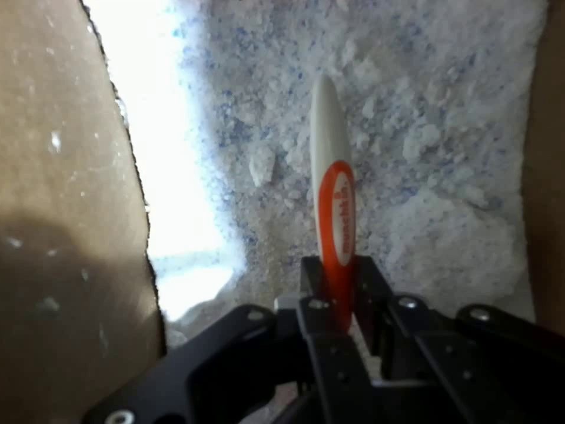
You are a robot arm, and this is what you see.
Estimate the true distance between point (294, 118) and the smooth plastic Munchkin handle at (335, 189). (in cm)
Close to 5.5 centimetres.
Where along the depth axis is the smooth plastic Munchkin handle at (335, 189), counting from the camera? (in cm)
Looks like 14.9 centimetres.
what is distance of point (122, 117) to the camera
(in cm)
16.6 centimetres or so.
